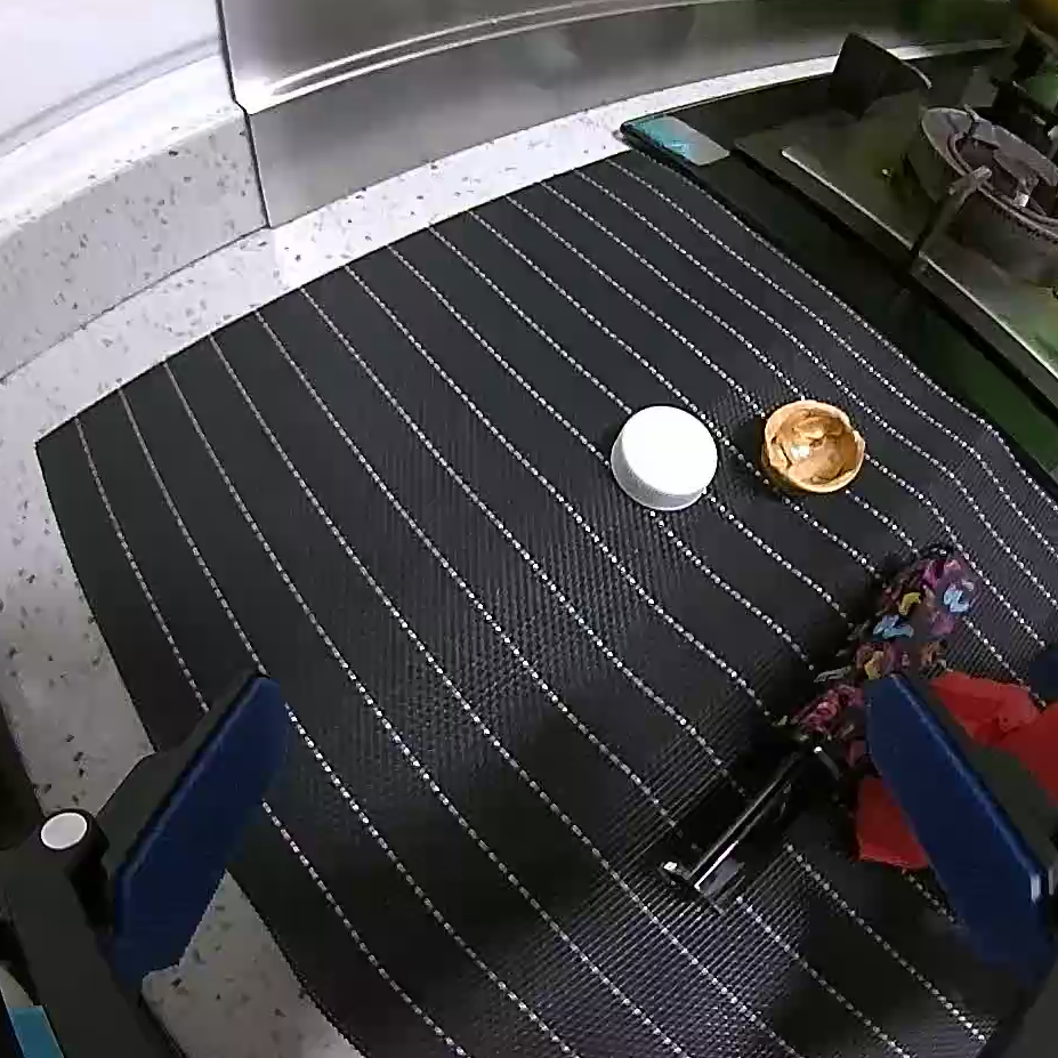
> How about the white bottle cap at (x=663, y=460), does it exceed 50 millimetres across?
No.
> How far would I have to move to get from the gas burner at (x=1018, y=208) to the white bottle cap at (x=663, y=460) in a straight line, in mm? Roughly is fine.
250 millimetres.
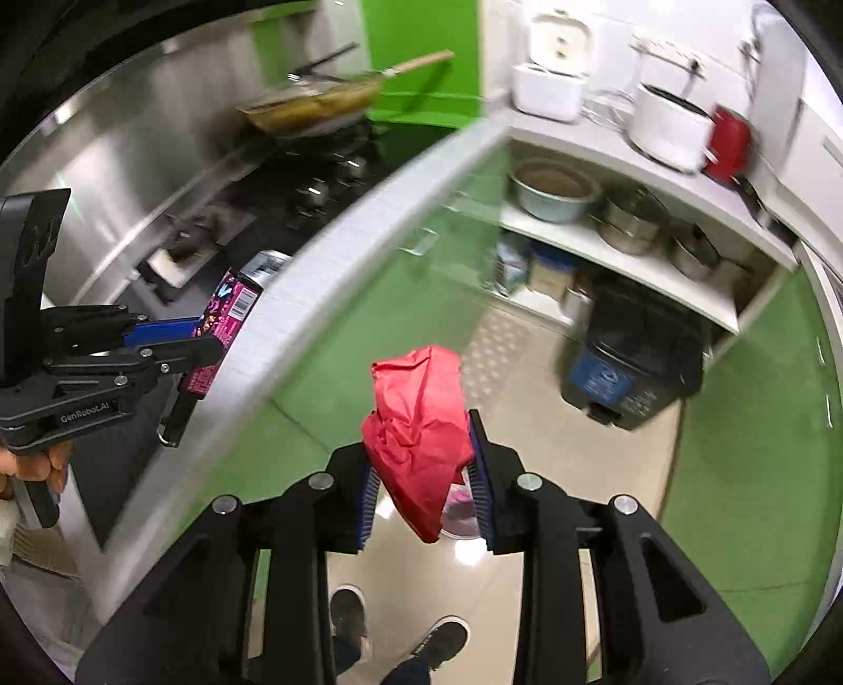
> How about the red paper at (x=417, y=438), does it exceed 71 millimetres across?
No.
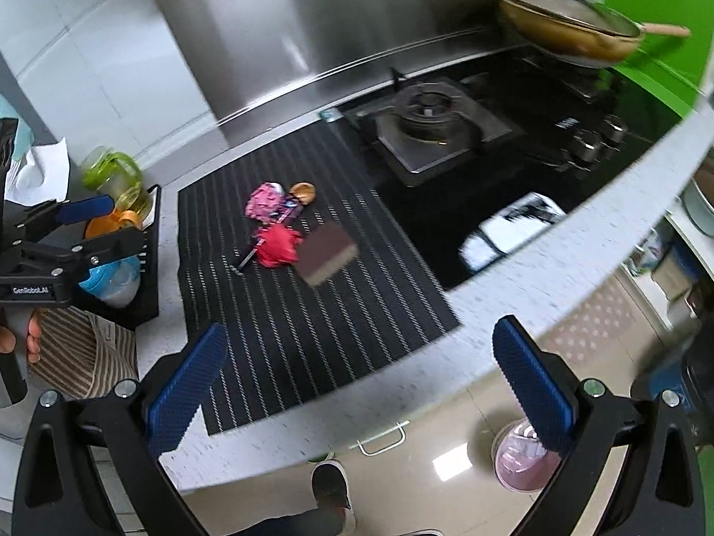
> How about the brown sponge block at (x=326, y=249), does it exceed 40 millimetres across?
Yes.
